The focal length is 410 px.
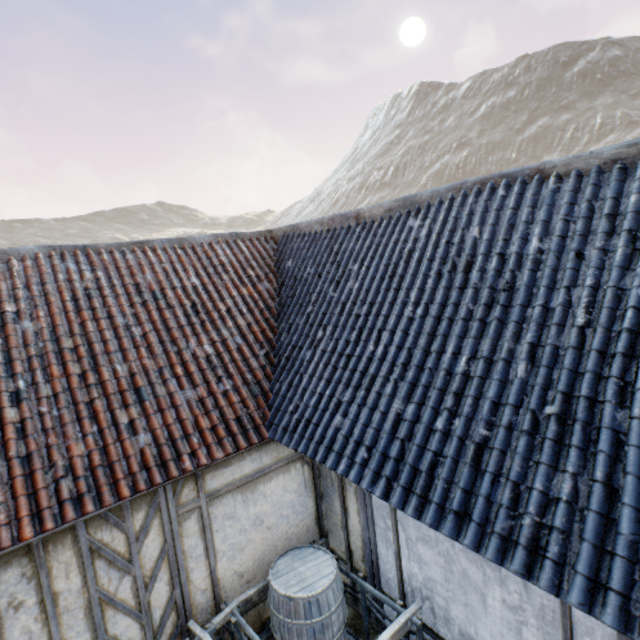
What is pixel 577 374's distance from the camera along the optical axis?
3.52 m

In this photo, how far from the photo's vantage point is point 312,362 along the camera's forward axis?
19.8 ft

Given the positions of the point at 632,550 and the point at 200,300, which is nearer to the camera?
the point at 632,550

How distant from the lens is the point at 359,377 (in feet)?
17.0

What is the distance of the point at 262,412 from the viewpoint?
19.7 feet

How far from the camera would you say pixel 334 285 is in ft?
21.4

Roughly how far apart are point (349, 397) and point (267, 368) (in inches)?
73.8

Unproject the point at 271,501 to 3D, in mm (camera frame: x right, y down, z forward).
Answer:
(-725, 2614, 6087)

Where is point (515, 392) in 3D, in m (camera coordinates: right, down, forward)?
(1.70, 0.62, 3.75)

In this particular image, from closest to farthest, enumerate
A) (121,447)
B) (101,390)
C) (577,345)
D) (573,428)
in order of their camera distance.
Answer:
(573,428)
(577,345)
(121,447)
(101,390)

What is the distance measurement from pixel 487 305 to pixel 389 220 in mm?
2511

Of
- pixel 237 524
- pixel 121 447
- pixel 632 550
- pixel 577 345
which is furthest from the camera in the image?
pixel 237 524

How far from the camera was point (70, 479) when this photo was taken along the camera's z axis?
4.56 metres

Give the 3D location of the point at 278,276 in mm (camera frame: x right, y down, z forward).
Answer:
(-828, -873, 8040)

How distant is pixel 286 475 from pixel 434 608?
2.41 meters

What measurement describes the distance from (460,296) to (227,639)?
549 cm

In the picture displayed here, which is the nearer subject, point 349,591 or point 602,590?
point 602,590

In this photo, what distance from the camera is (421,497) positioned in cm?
386

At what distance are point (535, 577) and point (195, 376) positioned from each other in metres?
4.51

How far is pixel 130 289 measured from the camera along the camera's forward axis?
6.58 metres

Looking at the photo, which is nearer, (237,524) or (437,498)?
(437,498)

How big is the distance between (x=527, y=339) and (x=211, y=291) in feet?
16.8

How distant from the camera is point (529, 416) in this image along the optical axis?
3.56 meters
